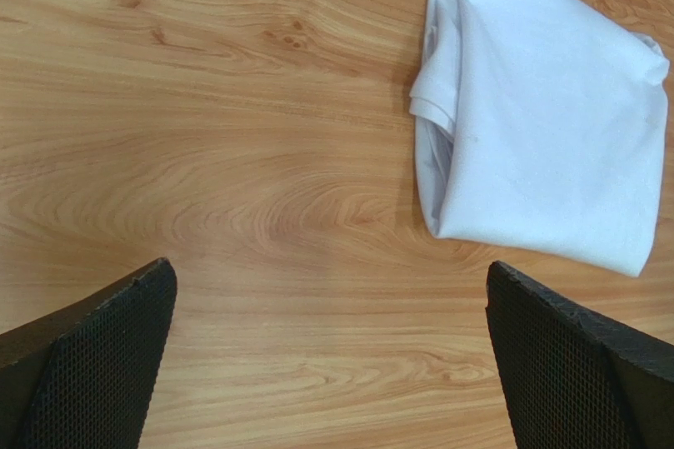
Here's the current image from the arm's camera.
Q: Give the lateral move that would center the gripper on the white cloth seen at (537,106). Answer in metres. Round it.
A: 0.13 m right
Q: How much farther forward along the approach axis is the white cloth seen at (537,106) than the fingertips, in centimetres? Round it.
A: about 20 cm
